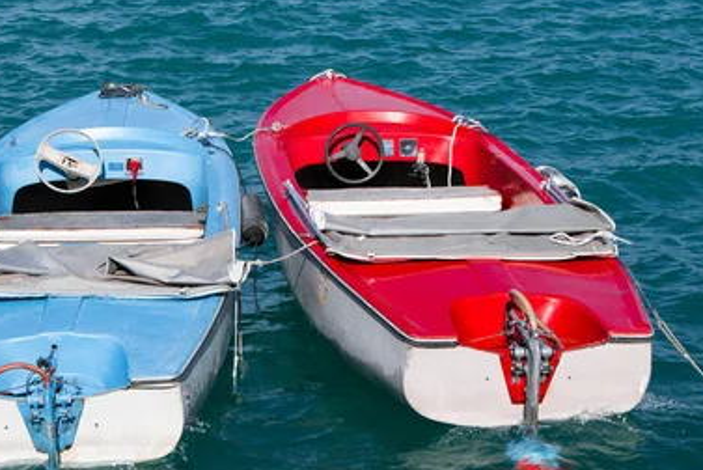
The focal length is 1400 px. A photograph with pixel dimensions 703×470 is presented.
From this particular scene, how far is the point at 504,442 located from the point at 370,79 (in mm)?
10412

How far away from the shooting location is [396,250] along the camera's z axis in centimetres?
1316

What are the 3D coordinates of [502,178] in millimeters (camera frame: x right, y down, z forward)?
(1696, -639, 15791)

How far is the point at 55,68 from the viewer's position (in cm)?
2169

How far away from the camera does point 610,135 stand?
774 inches

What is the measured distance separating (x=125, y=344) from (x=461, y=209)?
179 inches

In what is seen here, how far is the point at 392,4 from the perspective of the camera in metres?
24.5

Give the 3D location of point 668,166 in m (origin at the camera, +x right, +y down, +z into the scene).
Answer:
(4.17, -0.89, 18.57)

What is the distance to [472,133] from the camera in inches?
652

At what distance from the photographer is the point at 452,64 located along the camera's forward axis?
72.9 feet

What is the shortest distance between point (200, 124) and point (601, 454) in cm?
670

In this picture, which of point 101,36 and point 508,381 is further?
point 101,36

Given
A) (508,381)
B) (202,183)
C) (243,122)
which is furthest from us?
(243,122)

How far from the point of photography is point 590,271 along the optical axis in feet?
43.0

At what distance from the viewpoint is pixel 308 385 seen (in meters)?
13.5

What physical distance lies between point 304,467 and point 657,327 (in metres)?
4.41

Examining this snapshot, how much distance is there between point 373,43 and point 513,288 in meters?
11.0

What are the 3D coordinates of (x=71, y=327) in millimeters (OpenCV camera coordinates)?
(-2417, 798, 11984)

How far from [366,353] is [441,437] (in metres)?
1.06

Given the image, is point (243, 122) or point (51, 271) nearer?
point (51, 271)

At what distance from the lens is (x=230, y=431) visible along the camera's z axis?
12608mm

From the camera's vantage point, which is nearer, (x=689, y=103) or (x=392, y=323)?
(x=392, y=323)

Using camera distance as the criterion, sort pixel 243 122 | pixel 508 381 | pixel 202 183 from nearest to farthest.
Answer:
pixel 508 381 < pixel 202 183 < pixel 243 122
